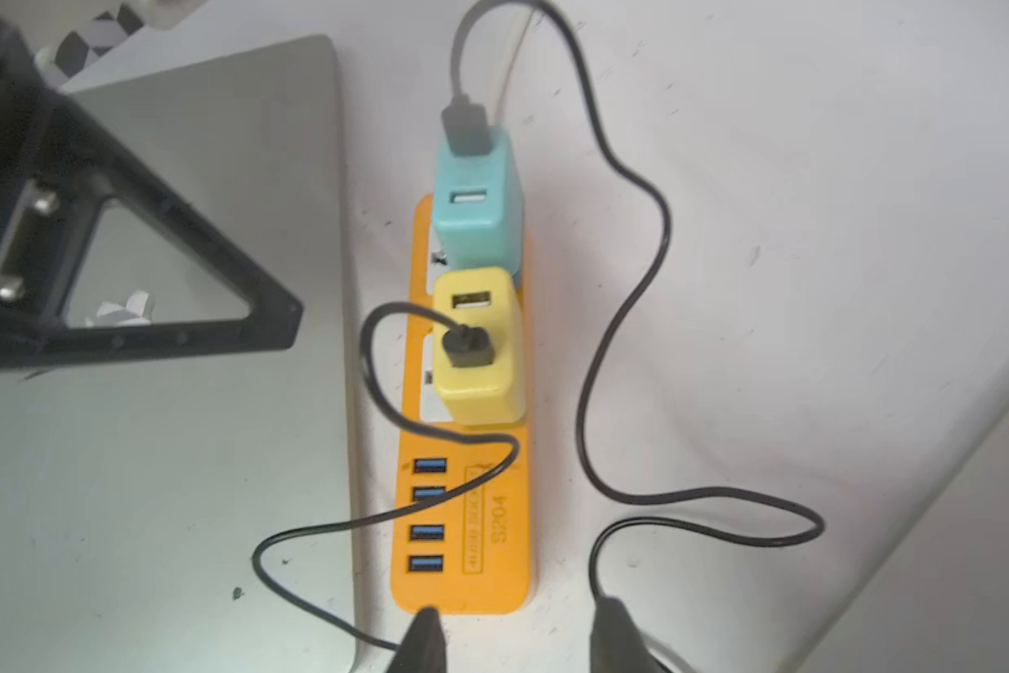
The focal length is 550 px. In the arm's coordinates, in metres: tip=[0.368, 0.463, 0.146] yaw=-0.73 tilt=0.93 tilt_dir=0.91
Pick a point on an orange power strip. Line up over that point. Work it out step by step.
Orange power strip: pixel (462, 549)
Where the gripper would land: (491, 621)
Error right in the image ≈ -0.009 m
Error up in the image ≈ 0.020 m
Image right, in the arm's axes = (cos(yaw), sin(yaw)) = (cos(-0.73), sin(-0.73)) = (0.745, -0.667)
Image up, in the arm's axes = (-sin(yaw), cos(yaw)) = (0.667, 0.745)
Move = error right × image right + error up × image up = -0.009 × (0.745, -0.667) + 0.020 × (0.667, 0.745) = (0.007, 0.021) m
Goal = tip + move = (0.368, 0.463) + (0.007, 0.021) = (0.375, 0.484) m
Distance to move = √(0.007² + 0.021²) = 0.022 m
Lined up before the move (within 0.02 m)? 0.022 ≥ 0.02, so no
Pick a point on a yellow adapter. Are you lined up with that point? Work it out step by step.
Yellow adapter: pixel (473, 296)
Where the gripper would land: (491, 621)
Error right in the image ≈ -0.001 m
Error up in the image ≈ 0.090 m
Image right, in the arm's axes = (cos(yaw), sin(yaw)) = (cos(-0.73), sin(-0.73)) = (0.745, -0.667)
Image up, in the arm's axes = (-sin(yaw), cos(yaw)) = (0.667, 0.745)
Move = error right × image right + error up × image up = -0.001 × (0.745, -0.667) + 0.090 × (0.667, 0.745) = (0.059, 0.068) m
Goal = tip + move = (0.368, 0.463) + (0.059, 0.068) = (0.427, 0.531) m
Distance to move = √(0.059² + 0.068²) = 0.090 m
Lined up (within 0.02 m)? 0.090 ≥ 0.02, so no
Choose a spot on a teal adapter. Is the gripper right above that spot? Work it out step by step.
Teal adapter: pixel (479, 201)
Where the gripper would land: (491, 621)
Error right in the image ≈ 0.002 m
Error up in the image ≈ 0.117 m
Image right, in the arm's axes = (cos(yaw), sin(yaw)) = (cos(-0.73), sin(-0.73)) = (0.745, -0.667)
Image up, in the arm's axes = (-sin(yaw), cos(yaw)) = (0.667, 0.745)
Move = error right × image right + error up × image up = 0.002 × (0.745, -0.667) + 0.117 × (0.667, 0.745) = (0.080, 0.086) m
Goal = tip + move = (0.368, 0.463) + (0.080, 0.086) = (0.448, 0.549) m
Distance to move = √(0.080² + 0.086²) = 0.117 m
Lined up (within 0.02 m)? 0.117 ≥ 0.02, so no
